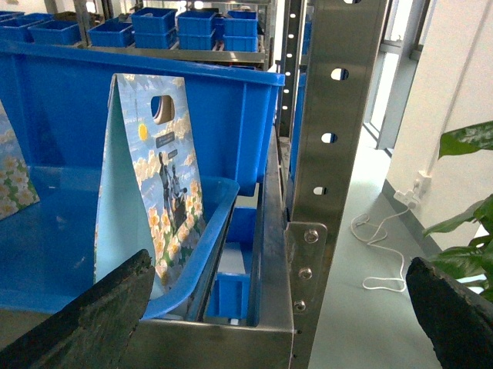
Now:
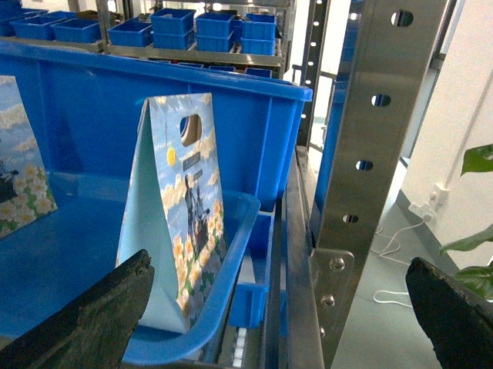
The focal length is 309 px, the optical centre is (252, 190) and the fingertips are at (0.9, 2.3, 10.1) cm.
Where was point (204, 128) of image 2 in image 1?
[177, 109]
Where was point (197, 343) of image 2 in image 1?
[173, 303]
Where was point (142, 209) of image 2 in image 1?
[118, 183]
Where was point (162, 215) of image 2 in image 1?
[136, 186]
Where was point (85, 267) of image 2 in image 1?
[69, 251]
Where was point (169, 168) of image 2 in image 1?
[141, 143]
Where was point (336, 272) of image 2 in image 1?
[311, 244]
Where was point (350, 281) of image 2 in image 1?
[325, 253]
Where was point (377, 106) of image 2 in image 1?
[335, 80]
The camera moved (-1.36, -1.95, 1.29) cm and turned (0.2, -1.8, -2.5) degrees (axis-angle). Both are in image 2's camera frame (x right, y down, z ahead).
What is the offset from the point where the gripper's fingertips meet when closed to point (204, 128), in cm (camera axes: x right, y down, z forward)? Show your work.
Same point in image 1: (177, 109)
Lens distortion: small
With the camera's turn undone = (177, 109) rotated by (-0.2, 1.8, 2.5) degrees = (191, 108)
Shift in y = 108 - 128 = -20 px
Pixels from centre = 108 - 190 = -82 px
Depth = (focal length × move down - pixels from centre × move ahead) / shift = (309 × (-1.95) - (-82) × 1.29) / (-20) = (-602.55 - (-105.78)) / (-20) = -496.77 / (-20) = 24.8 cm
Right of the camera = (x - centre x) × depth / focal length = (204 - 252) × 24.8 / 309 = -3.9 cm
Down from the camera = (y - centre y) × depth / focal length = (128 - 190) × 24.8 / 309 = -5.0 cm
Offset = (right, down, depth) - fingertips = (-3.9, -5.0, 24.8) - (0.9, 2.3, 10.1) = (-4.8, -7.3, 14.7) cm
Between the fingers? no
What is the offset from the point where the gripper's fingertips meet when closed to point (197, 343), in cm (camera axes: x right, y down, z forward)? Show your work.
Same point in image 1: (173, 303)
Lens distortion: small
With the camera's turn undone = (173, 303) rotated by (-0.2, 1.8, 2.5) degrees = (178, 300)
Shift in y = 300 - 343 = -43 px
Pixels from centre = 300 - 190 = 110 px
Depth = (focal length × move down - pixels from centre × move ahead) / shift = (309 × (-1.95) - 110 × 1.29) / (-43) = (-602.55 - 141.9) / (-43) = -744.45 / (-43) = 17.3 cm
Right of the camera = (x - centre x) × depth / focal length = (197 - 252) × 17.3 / 309 = -3.1 cm
Down from the camera = (y - centre y) × depth / focal length = (343 - 190) × 17.3 / 309 = 8.6 cm
Offset = (right, down, depth) - fingertips = (-3.1, 8.6, 17.3) - (0.9, 2.3, 10.1) = (-4.0, 6.3, 7.2) cm
Between the fingers? no
